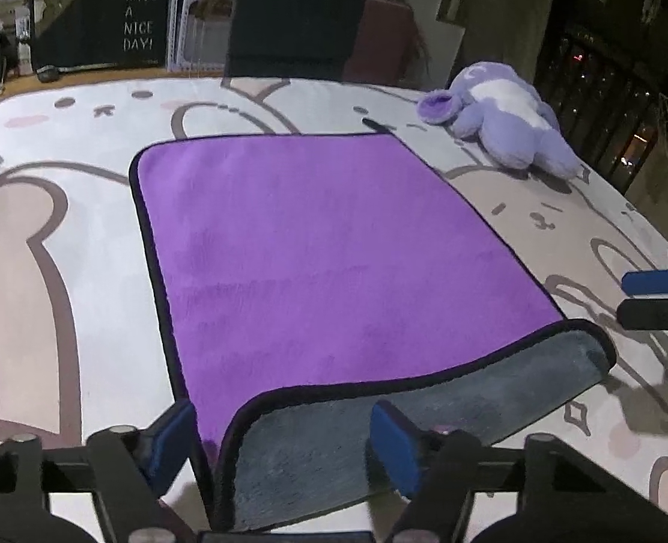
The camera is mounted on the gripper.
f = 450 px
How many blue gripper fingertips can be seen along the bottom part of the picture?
Two
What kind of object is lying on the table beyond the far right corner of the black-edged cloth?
Plushie
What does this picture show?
A purple cloth with black edging, its near edge folded over to show a grey underside, lies on a white table covering with cartoon animal drawings, with a purple and white plush toy behind it and a gripper in front.
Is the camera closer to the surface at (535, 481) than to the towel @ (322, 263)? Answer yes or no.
Yes.
